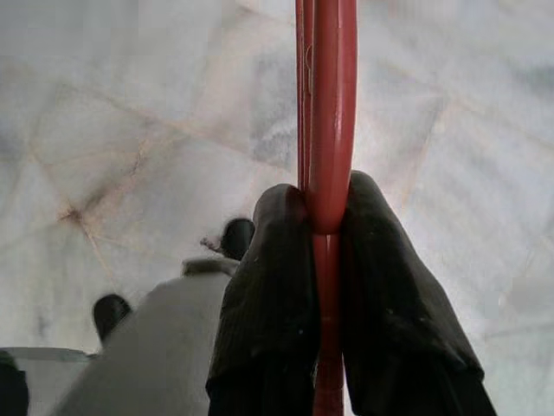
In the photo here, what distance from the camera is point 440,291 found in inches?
2.43

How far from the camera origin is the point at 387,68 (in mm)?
641

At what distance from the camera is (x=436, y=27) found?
0.643 metres

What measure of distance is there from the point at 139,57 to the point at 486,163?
2.205 ft

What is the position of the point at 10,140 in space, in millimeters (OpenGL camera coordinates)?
(-483, 112, -635)

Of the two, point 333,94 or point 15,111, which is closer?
point 333,94

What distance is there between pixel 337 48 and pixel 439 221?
0.663m

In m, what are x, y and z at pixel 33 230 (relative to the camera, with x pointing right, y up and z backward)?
(-0.445, -0.052, -0.637)

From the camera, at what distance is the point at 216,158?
638mm

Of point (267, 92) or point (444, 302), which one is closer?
point (444, 302)

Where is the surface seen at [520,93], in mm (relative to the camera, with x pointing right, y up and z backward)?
(458, 205, -652)

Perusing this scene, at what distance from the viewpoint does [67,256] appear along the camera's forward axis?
638 millimetres

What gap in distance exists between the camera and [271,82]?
2.077 feet

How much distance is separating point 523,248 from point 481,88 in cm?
31.1

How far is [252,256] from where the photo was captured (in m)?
0.067

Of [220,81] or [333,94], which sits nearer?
[333,94]

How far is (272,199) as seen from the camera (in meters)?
0.082

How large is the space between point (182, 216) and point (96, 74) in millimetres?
299

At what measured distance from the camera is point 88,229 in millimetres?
637

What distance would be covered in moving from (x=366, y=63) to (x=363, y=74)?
20 mm

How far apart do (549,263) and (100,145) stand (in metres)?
0.866
